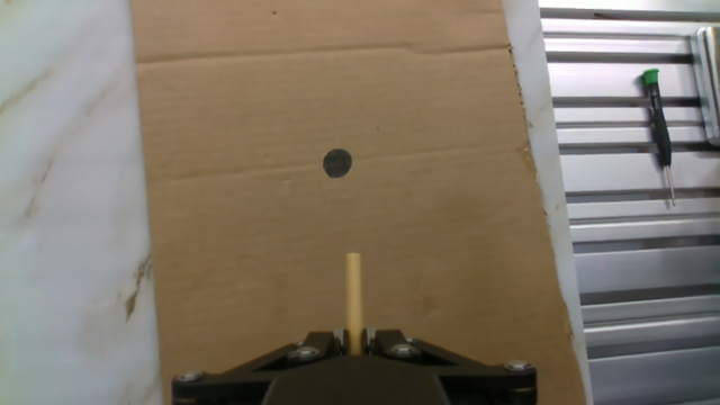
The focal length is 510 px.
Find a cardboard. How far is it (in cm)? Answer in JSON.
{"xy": [281, 80], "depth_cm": 37.7}
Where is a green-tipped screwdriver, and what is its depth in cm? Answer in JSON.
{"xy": [658, 125], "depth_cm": 42.8}
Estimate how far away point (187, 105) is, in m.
0.364
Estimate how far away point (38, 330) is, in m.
0.328
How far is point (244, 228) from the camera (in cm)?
35.5
